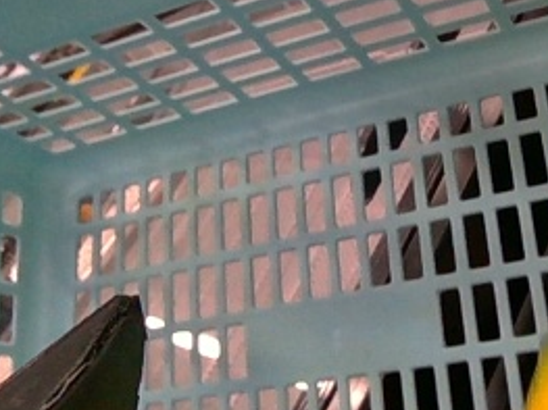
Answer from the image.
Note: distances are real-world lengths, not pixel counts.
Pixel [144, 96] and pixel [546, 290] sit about 18 cm from each other.
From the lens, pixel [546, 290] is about 32 cm away.
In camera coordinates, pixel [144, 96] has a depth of 36 cm.
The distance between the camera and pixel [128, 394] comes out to 10 cm.
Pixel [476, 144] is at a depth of 32 cm.
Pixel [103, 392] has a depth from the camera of 9 cm.
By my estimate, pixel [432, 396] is 33 cm from the camera.
